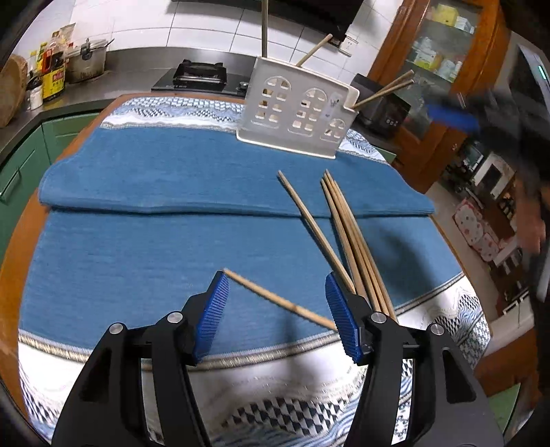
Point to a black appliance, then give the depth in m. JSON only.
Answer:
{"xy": [385, 107], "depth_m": 0.755}

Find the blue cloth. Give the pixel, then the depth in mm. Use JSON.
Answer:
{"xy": [144, 220], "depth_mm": 181}

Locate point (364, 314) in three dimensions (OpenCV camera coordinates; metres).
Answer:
(0.037, 0.039, 0.079)

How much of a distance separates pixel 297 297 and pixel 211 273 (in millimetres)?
79

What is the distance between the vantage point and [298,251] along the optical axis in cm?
22.0

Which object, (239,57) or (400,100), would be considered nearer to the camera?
(400,100)

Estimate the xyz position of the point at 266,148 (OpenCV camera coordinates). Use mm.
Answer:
(-17, -122, 335)

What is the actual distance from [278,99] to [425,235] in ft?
1.182

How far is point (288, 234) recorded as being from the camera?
23.1cm

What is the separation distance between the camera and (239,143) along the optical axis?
0.318 metres

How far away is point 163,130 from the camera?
284 mm

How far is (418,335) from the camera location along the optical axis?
0.065 metres

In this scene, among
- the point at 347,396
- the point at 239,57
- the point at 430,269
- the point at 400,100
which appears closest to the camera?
the point at 347,396

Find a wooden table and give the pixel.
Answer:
(21, 234)

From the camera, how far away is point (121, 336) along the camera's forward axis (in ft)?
0.181

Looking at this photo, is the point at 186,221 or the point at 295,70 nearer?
the point at 186,221

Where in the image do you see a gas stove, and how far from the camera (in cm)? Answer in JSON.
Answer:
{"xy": [199, 72], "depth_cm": 61.6}

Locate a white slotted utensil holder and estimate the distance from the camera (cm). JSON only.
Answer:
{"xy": [296, 113], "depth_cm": 30.0}

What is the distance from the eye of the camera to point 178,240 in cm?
18.2

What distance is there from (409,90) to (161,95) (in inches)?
47.38

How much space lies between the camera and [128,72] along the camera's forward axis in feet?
2.075

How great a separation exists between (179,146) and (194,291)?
20.8 cm
